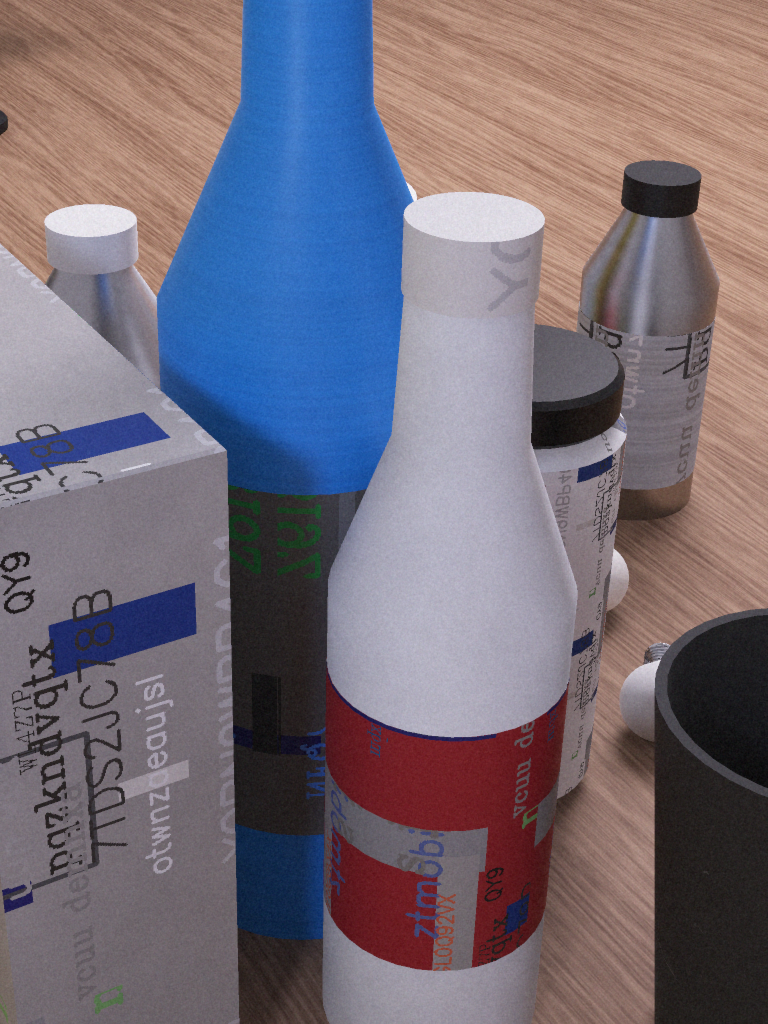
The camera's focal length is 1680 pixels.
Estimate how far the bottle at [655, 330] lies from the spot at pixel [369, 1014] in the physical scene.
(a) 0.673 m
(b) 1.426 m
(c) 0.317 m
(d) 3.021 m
c
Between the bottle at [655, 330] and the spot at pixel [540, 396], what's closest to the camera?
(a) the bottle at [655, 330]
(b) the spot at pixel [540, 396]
b
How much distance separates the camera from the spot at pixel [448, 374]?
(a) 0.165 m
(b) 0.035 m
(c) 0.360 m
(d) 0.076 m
c
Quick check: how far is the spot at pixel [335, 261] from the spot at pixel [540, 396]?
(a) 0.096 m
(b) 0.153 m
a
